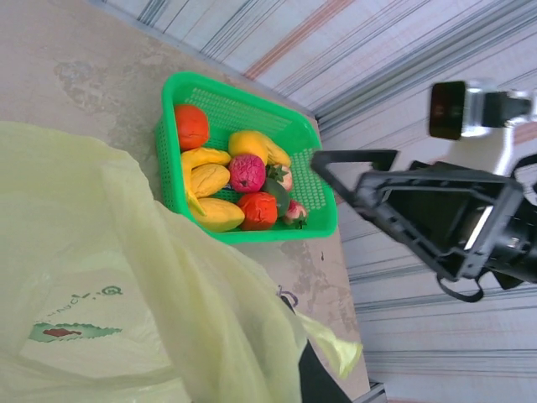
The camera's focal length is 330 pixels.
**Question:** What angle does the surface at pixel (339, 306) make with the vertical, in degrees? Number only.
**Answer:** 90

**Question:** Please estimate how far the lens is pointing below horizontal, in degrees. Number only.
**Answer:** 38

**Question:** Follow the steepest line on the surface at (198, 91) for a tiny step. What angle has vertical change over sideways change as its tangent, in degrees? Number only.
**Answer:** 76

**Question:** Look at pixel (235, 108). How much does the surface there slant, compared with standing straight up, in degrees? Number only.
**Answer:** 10

